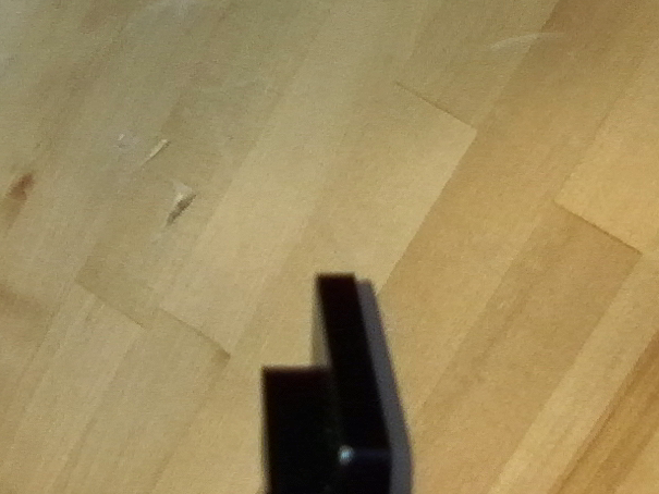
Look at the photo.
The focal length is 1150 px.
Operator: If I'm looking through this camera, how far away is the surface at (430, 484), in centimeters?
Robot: About 33.8 cm from the camera.
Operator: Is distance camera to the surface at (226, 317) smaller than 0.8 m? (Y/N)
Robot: Y
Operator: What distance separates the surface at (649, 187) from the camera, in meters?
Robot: Looks like 0.327 m.
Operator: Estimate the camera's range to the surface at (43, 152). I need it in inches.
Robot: 14.2 in from the camera.
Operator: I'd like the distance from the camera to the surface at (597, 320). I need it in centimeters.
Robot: Somewhere near 33.0 cm.
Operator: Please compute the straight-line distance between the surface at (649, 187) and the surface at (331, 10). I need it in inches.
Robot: About 4.2 in.
